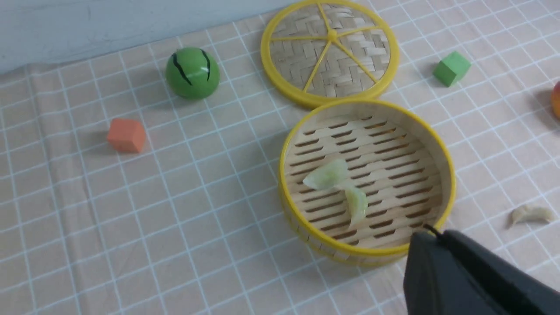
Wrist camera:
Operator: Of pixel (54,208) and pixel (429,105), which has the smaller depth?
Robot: pixel (54,208)
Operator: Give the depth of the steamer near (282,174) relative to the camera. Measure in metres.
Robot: 0.497
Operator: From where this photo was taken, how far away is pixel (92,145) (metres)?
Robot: 0.576
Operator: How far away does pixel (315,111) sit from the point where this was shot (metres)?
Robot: 0.543
